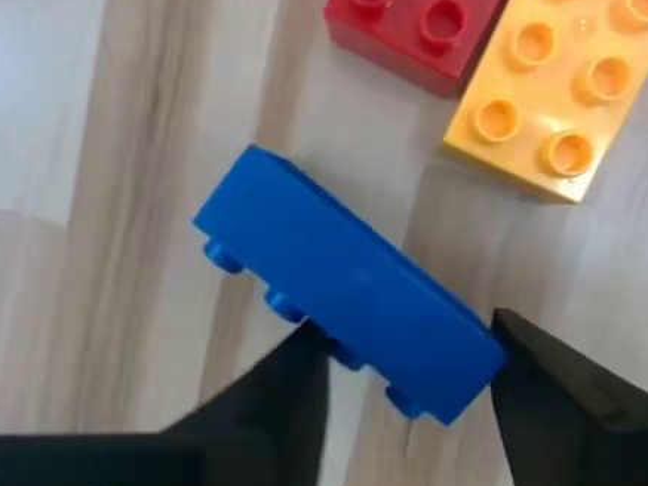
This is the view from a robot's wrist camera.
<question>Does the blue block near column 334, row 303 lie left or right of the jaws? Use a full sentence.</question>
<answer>The blue block near column 334, row 303 lies to the gripper's left.</answer>
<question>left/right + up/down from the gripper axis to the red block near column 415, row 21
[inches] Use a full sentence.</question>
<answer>The alignment correction needed for the red block near column 415, row 21 in the gripper's own frame is 0.1 in to the right and 2.6 in up.</answer>
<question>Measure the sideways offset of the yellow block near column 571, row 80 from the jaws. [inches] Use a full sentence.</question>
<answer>For the fingers to line up with the yellow block near column 571, row 80, the hand should shift 1.2 in to the right.</answer>
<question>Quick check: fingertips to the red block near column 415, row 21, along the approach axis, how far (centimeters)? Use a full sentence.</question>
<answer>Along the tool axis, the red block near column 415, row 21 sits beyond the tool tip by 1.1 cm.</answer>
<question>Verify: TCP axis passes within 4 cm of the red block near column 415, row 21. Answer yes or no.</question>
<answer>No</answer>
